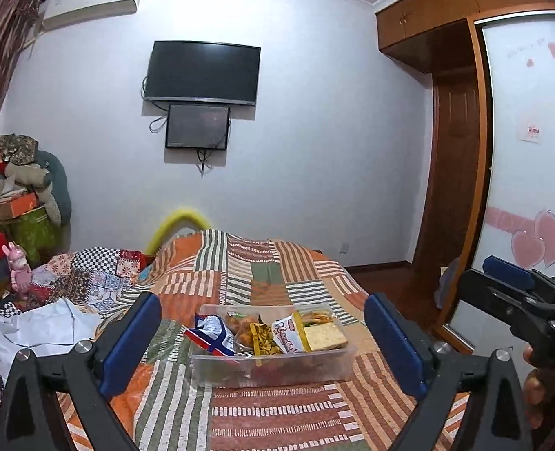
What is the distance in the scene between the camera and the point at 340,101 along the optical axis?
5.602 ft

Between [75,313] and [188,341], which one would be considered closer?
[188,341]

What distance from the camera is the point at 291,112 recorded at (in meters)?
1.631

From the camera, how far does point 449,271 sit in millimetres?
1559

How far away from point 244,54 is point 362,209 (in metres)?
1.502

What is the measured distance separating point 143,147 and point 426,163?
2.410 m

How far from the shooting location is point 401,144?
1.978m

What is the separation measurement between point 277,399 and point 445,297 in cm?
174.8

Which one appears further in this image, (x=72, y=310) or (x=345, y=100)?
(x=345, y=100)

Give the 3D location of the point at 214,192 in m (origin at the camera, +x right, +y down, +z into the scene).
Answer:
(-0.416, -0.223, 1.627)

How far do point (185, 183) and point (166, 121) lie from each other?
1.418 feet

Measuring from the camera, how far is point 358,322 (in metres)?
0.529

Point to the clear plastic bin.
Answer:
(271,361)

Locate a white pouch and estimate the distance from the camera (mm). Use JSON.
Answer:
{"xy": [288, 336], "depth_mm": 341}

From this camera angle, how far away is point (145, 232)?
5.067ft

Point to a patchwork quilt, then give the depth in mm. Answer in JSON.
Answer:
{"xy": [263, 420], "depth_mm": 265}

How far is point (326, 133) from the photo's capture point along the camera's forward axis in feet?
5.730

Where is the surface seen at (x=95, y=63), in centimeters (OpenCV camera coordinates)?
(-122.6, -111.1, 110.2)

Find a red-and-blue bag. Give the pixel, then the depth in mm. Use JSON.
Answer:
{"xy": [211, 335], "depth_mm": 331}

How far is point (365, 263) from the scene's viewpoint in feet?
7.275

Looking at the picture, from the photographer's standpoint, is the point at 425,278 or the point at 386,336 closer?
the point at 386,336
